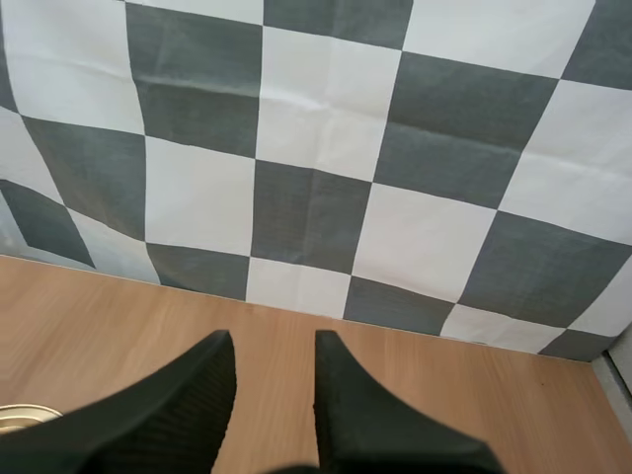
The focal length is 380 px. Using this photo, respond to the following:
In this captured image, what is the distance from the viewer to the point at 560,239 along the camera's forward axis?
458 millimetres

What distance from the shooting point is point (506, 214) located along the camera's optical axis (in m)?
0.462

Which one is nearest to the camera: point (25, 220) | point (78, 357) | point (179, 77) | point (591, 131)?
point (591, 131)

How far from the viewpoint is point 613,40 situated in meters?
0.341

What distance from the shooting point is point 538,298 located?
1.675 ft

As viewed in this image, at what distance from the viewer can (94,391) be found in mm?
471

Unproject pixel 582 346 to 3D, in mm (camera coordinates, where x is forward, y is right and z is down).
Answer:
(560, 391, 156)

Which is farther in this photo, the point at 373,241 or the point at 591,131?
the point at 373,241

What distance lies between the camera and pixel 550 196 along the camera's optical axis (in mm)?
436

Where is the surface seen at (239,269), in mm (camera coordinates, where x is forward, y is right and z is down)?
(588, -121, 43)

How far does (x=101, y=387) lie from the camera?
475mm

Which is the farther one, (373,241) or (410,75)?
(373,241)

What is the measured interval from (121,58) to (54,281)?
14.04 inches

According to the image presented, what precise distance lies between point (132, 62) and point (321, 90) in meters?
0.228

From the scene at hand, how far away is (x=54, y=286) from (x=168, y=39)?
406mm

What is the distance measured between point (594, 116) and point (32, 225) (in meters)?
0.847

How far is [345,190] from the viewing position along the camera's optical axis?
49.9 cm

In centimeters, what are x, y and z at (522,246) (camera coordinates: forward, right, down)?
(47.6, 25.6, 0.7)

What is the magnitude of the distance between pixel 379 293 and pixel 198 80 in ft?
1.241

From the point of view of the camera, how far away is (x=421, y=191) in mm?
475

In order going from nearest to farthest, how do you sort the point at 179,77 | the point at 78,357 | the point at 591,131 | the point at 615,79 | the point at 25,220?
the point at 615,79, the point at 591,131, the point at 179,77, the point at 78,357, the point at 25,220

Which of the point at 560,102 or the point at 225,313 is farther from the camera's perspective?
the point at 225,313

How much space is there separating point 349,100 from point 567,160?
0.812ft
